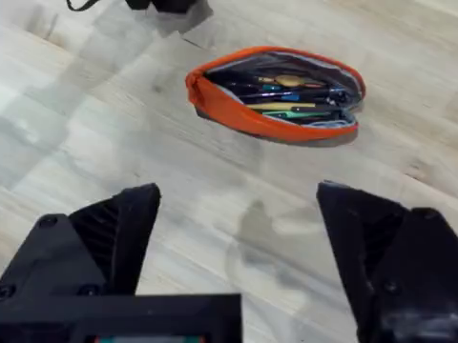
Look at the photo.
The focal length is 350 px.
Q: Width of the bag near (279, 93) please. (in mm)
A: Roughly 115mm
